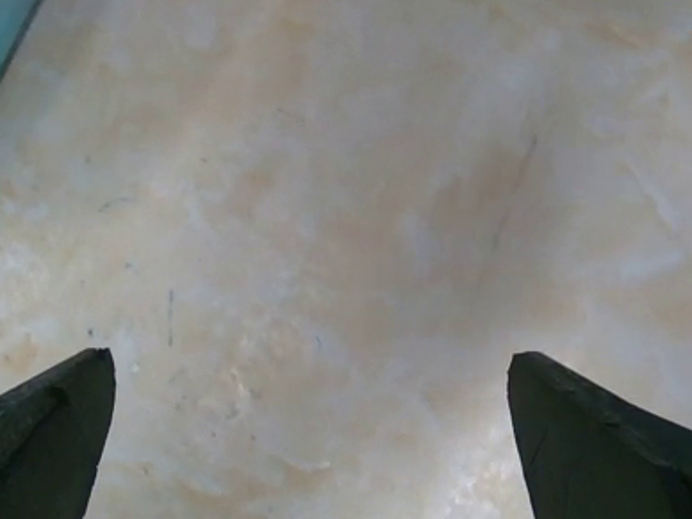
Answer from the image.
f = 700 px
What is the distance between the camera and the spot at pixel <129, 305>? 30.2 cm.
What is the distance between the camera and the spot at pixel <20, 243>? 31.0 cm.
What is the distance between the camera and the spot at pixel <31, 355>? 31.2 cm.
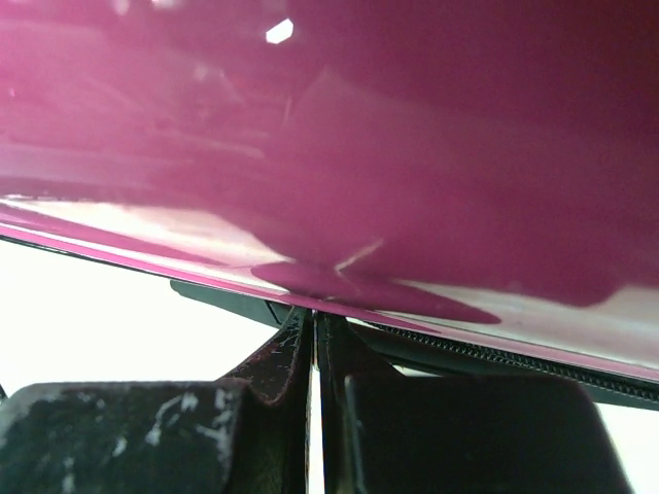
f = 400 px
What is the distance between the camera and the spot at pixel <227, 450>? 3.0 cm.
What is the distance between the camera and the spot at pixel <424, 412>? 3.2 cm.
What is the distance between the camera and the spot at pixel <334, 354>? 9.3 cm.
